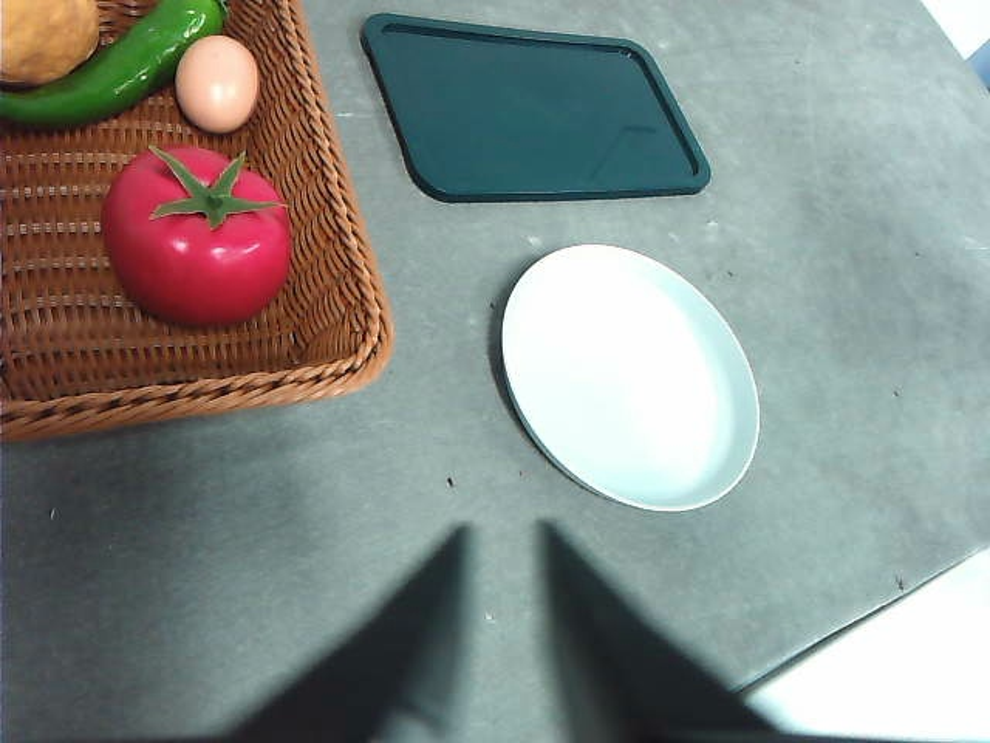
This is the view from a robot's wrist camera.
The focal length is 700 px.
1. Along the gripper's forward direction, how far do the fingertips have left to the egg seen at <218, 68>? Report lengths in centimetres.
About 31.1 centimetres.
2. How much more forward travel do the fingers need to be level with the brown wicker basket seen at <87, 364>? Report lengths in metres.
About 0.202 metres.
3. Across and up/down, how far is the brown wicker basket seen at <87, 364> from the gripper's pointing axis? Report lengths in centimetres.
Left by 19.5 centimetres / down by 4.0 centimetres.
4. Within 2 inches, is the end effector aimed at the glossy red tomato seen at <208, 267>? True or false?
False.
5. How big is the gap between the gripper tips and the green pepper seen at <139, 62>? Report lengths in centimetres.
About 38.1 centimetres.
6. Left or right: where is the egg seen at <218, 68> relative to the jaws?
Left.
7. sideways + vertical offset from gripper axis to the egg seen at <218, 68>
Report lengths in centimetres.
Left by 15.7 centimetres / up by 9.1 centimetres.
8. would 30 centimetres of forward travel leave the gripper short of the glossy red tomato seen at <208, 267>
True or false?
False.
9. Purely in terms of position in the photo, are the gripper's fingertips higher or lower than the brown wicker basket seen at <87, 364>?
Lower.
